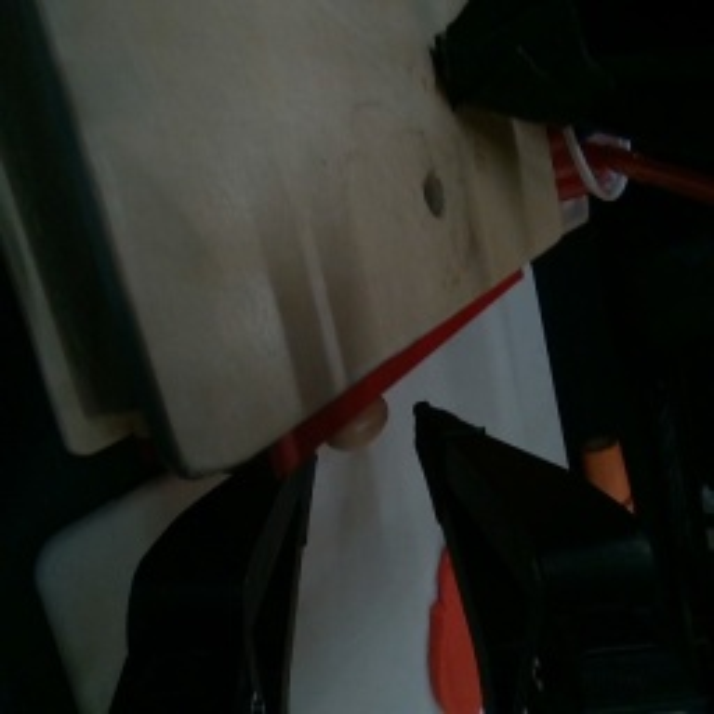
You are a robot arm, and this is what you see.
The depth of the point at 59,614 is 13 cm.
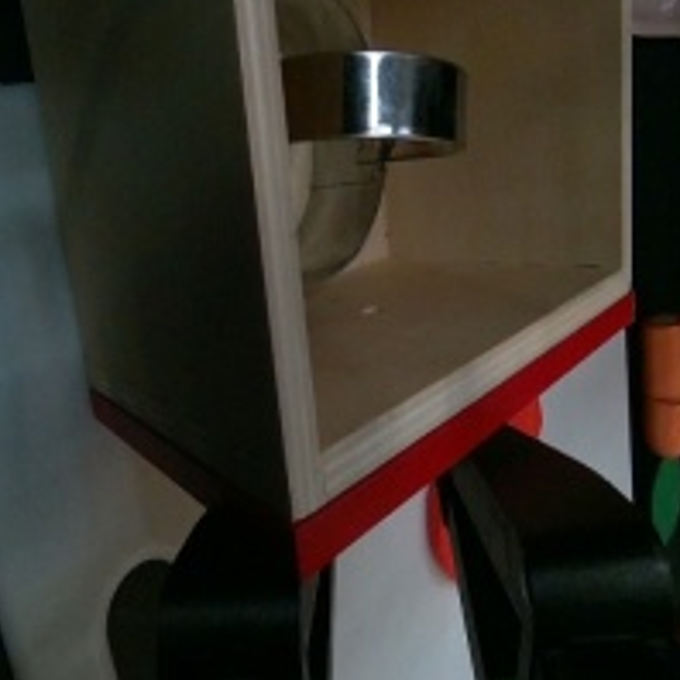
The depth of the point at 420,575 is 21 cm.
